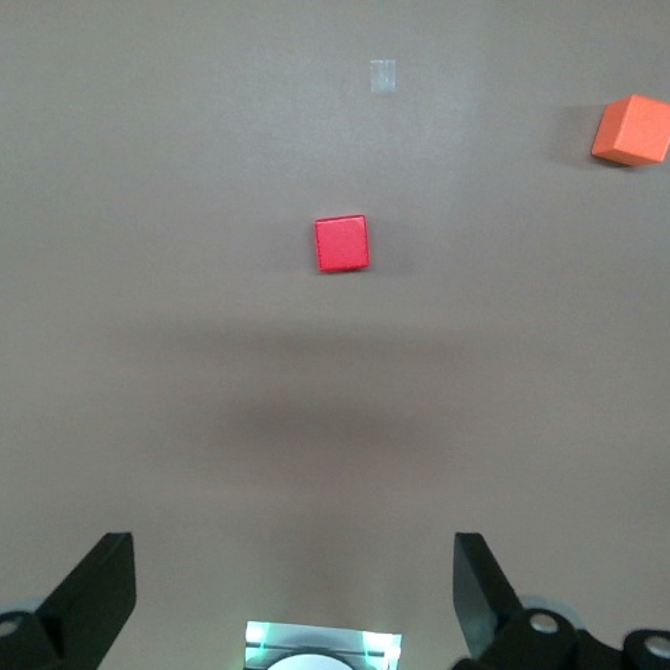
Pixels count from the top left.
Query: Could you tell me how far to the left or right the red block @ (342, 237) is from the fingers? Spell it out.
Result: right: one inch
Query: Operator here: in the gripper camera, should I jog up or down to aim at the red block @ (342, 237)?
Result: up
